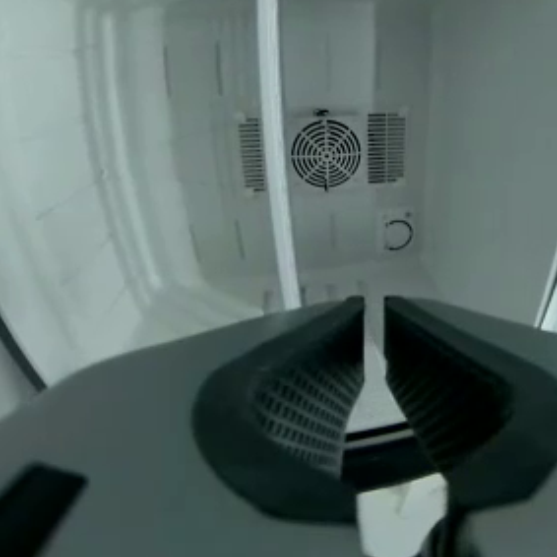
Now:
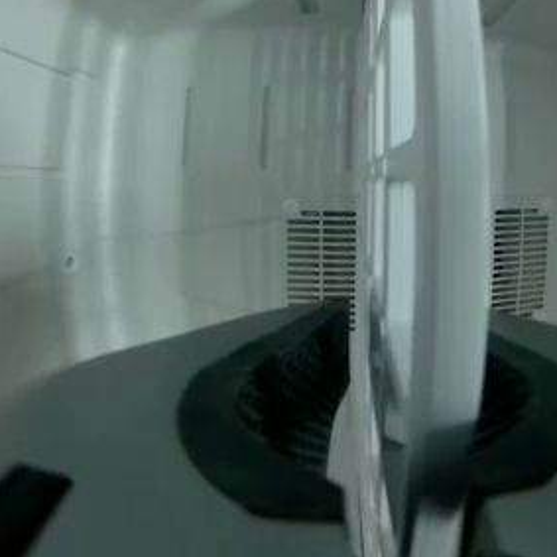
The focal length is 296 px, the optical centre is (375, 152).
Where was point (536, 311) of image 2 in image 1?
[399, 178]
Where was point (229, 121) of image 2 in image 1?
[195, 66]
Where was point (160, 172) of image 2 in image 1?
[153, 103]
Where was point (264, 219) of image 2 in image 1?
[224, 126]
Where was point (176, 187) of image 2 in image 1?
[165, 112]
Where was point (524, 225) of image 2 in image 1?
[388, 123]
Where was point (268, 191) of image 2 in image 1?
[224, 108]
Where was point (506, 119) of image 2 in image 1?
[376, 56]
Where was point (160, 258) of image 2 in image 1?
[159, 158]
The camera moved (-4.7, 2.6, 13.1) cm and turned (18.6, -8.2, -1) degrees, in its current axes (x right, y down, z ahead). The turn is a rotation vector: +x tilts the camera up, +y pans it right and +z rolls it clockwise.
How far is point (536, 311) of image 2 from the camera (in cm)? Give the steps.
Match in image 1: (399, 178)
Lens distortion: too large to triangulate
Depth by eye: about 20.5 cm
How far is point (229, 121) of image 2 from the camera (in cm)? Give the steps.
Match in image 1: (195, 66)
Lens distortion: too large to triangulate
Depth by eye: about 19.4 cm
